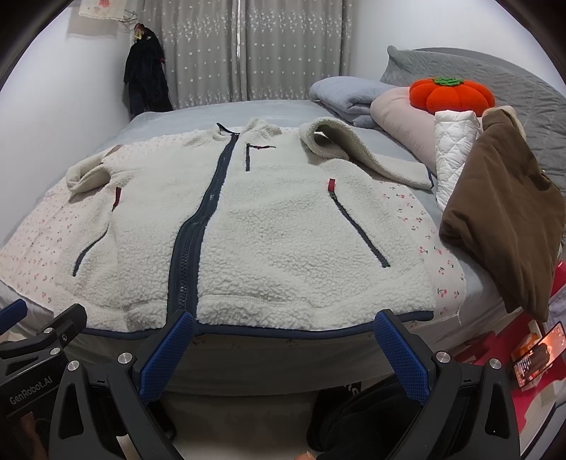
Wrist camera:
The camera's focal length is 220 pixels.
### Can you tell if the spot at pixel (x=338, y=356) is more than 37 centimeters away from the camera?
A: Yes
B: No
B

### Give me the depth of the spot at pixel (x=169, y=300).
A: 16.0 centimeters
B: 7.8 centimeters
A

### Please tell me the depth of the spot at pixel (x=293, y=180) as seen from the camera.
A: 55.3 centimeters
B: 33.4 centimeters
B

### please estimate depth for the spot at pixel (x=398, y=110)
A: 55.8 centimeters
B: 29.3 centimeters
A

### Looking at this photo, is the spot at pixel (x=241, y=301) farther from the camera than the spot at pixel (x=436, y=275)?
A: Yes
B: No
B

